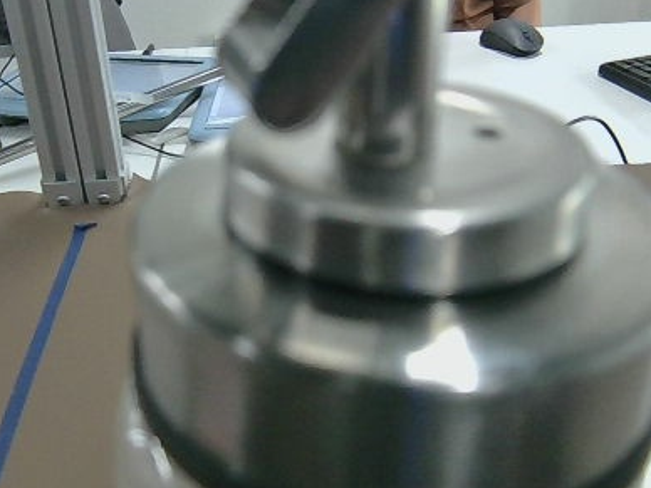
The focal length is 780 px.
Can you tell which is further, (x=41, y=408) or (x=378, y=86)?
(x=41, y=408)

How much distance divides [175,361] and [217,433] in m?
0.026

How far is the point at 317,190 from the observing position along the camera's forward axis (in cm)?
24.9

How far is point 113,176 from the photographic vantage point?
0.607m

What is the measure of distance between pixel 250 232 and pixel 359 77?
0.062 metres

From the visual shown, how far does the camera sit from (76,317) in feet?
1.645

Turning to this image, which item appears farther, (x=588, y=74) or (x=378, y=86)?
(x=588, y=74)

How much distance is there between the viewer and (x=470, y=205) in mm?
251

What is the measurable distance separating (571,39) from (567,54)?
0.066m

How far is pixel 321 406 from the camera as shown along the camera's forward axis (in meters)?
0.224

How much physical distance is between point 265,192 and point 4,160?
725 mm

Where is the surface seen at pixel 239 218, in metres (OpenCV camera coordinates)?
(-0.029, -0.009, 0.262)

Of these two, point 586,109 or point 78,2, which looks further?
point 586,109

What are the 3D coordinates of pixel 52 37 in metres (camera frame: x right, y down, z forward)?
(-0.195, -0.148, 0.544)

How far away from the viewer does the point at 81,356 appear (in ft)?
1.539

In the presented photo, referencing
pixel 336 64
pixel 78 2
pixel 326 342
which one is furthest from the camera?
pixel 78 2

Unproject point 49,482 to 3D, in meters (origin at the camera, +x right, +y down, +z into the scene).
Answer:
(-0.140, 0.121, 0.388)

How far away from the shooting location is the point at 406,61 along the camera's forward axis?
23.4 centimetres

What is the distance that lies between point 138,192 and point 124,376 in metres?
0.213

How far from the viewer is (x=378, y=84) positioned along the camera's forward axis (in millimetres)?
239

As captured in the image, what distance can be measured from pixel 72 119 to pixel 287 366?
0.419 meters

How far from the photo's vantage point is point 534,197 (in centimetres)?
26.9

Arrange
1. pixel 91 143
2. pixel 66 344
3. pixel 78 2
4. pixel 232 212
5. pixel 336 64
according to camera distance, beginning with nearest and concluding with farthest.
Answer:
pixel 336 64, pixel 232 212, pixel 66 344, pixel 78 2, pixel 91 143
